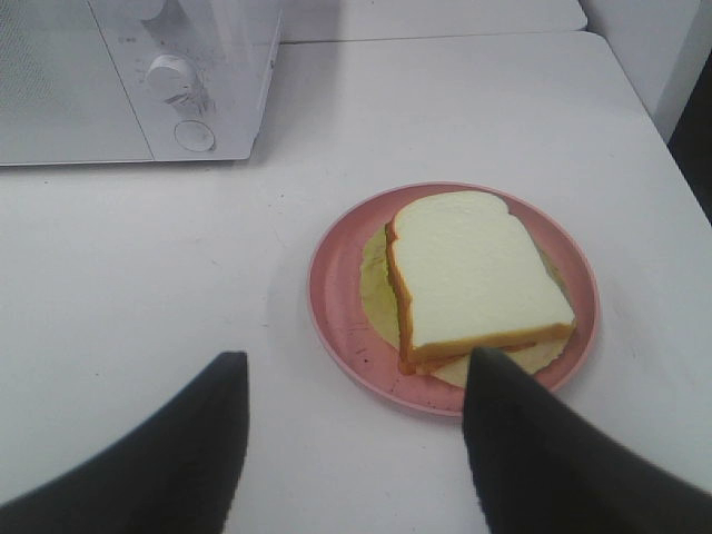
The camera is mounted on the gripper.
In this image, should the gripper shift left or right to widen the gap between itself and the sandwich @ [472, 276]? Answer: Left
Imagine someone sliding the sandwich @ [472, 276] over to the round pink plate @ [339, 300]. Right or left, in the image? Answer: Left
